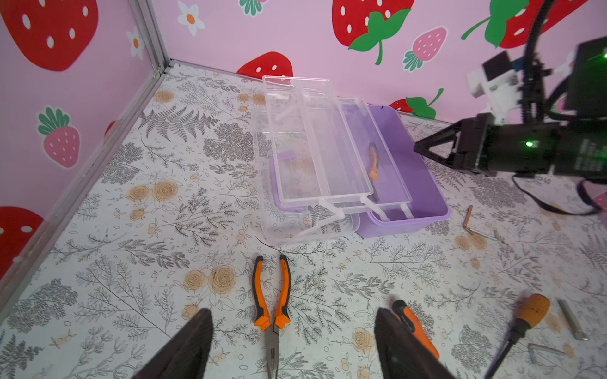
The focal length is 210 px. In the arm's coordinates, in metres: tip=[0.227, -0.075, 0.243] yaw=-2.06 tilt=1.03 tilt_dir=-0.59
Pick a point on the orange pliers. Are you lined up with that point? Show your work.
Orange pliers: at (281, 317)
Spot straight below the gripper: (265, 334)
Error right in the image ≈ 0.020 m
Error up in the image ≈ 0.018 m
Image right, in the arm's axes = (cos(yaw), sin(yaw)) = (cos(-2.06), sin(-2.06)) = (-0.470, -0.883)
Image up, in the arm's axes = (-sin(yaw), cos(yaw)) = (0.883, -0.470)
Move = error right * image right + error up * image up = 0.020 * (-0.470, -0.883) + 0.018 * (0.883, -0.470) = (0.006, -0.026) m
Goal = tip + move = (0.227, -0.075) + (0.006, -0.026) = (0.233, -0.101) m
Distance to move = sqrt(0.006^2 + (-0.026)^2) = 0.027 m
Lined up (within 0.02 m)? 0.027 >= 0.02, so no
